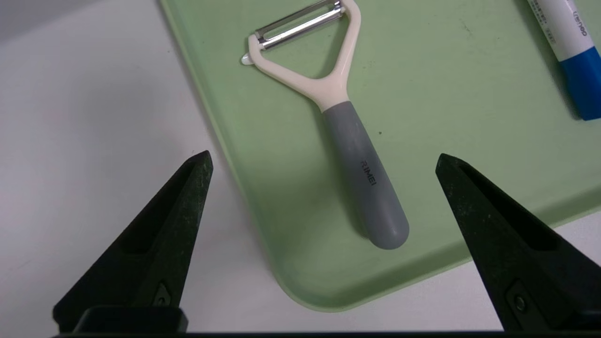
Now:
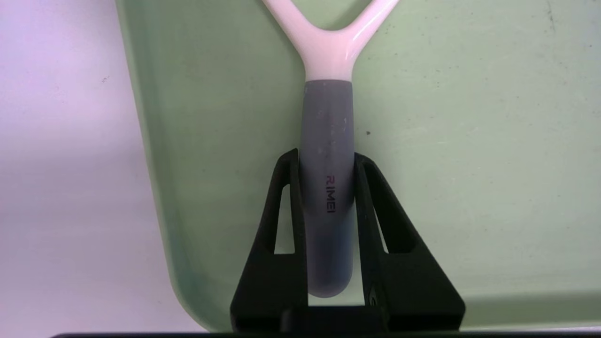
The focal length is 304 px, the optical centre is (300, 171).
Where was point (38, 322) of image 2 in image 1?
out of view
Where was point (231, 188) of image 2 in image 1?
[297, 203]
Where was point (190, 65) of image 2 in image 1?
[253, 132]
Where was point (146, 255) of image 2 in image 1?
[248, 272]
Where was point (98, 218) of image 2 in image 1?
[209, 254]
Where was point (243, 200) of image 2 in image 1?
[307, 209]
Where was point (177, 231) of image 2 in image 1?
[267, 245]
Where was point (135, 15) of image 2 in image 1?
[213, 113]
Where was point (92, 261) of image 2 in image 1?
[209, 290]
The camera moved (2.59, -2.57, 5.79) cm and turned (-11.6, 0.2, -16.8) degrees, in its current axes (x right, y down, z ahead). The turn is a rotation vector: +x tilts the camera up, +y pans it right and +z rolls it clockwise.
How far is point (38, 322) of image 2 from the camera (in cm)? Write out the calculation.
In image 1: out of view, so can't triangulate
Depth by eye ≈ 14.8 cm
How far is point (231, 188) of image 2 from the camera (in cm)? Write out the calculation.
In image 1: (297, 203)
Lens distortion: small
Without the rotation = (297, 203) rotated by (11.6, -0.2, 16.8) degrees = (296, 140)
Shift in x = 296 - 231 = 65 px
Pixels from centre = 296 - 300 = -4 px
Depth = (focal length × move right - pixels from centre × move ahead) / shift = (304 × 2.59 - (-4) × 5.79) / 65 = (787.36 - (-23.16)) / 65 = 810.52 / 65 = 12.5 cm
